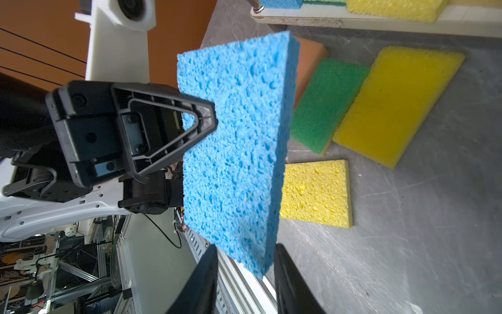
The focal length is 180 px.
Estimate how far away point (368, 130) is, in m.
0.202
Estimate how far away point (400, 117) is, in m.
0.184
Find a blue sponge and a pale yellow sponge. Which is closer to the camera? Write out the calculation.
Blue sponge: pixel (241, 74), depth ≈ 9.4 cm
Pale yellow sponge: pixel (414, 10), depth ≈ 14.6 cm
Depths: 9.4 < 14.6
Closer to the camera: blue sponge
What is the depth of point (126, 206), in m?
0.326
